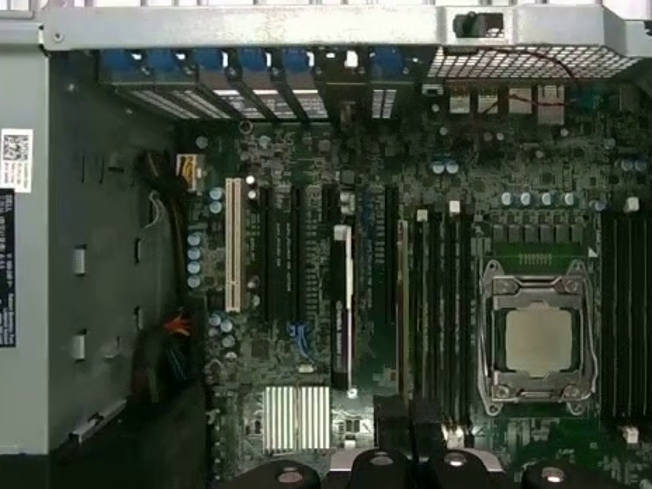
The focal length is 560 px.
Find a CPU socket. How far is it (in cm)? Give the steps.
Location: (537, 326)
Edges: (537, 276), (537, 402)
Span in the image = 402 - 276 = 126 px
Real span ≈ 8.3 cm
Depth = focal length × real span / span in the image = 560 × 8.3 / 126 = 36.9 cm
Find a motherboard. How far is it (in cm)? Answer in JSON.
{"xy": [455, 253], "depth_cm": 36.7}
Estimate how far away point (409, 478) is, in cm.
11.6
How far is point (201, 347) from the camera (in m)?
0.36
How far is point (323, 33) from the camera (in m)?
0.22
